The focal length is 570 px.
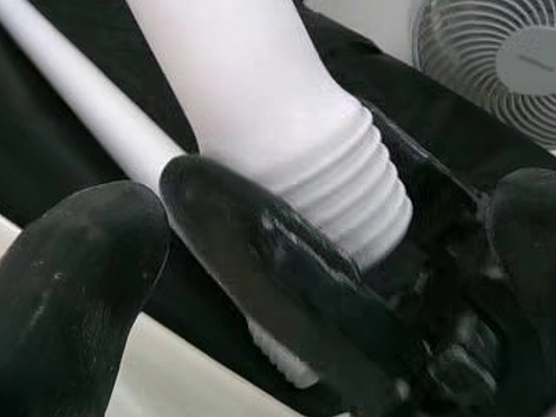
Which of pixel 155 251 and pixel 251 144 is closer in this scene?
pixel 155 251

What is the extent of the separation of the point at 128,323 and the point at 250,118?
59mm

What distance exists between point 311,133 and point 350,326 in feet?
0.140

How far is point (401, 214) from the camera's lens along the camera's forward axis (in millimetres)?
140

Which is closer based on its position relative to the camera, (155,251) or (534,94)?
(155,251)

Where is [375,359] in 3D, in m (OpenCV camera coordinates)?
(0.020, 0.032, 0.122)

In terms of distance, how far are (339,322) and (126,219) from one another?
0.055 meters

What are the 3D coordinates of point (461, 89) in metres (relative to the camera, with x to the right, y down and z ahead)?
(0.177, -0.116, 0.541)

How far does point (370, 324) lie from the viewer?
12.3cm

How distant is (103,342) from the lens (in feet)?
0.241

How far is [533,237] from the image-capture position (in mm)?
90

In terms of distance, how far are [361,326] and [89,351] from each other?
0.218 ft

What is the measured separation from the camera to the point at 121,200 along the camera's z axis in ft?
0.291

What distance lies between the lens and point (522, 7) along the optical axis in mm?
464

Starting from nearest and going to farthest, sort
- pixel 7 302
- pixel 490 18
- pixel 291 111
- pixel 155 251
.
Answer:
pixel 7 302, pixel 155 251, pixel 291 111, pixel 490 18

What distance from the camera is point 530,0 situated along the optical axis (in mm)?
458

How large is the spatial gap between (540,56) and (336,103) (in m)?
0.429

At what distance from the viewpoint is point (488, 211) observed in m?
0.105

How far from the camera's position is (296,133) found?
0.415 feet

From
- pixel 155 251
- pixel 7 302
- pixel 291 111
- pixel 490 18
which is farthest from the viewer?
pixel 490 18

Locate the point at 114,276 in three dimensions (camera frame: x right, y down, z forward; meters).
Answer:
(-0.022, 0.009, 0.077)

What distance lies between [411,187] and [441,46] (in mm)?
411
